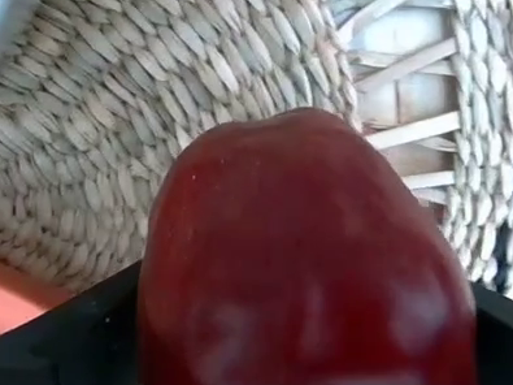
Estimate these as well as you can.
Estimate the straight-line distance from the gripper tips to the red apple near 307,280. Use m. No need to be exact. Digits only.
0.05
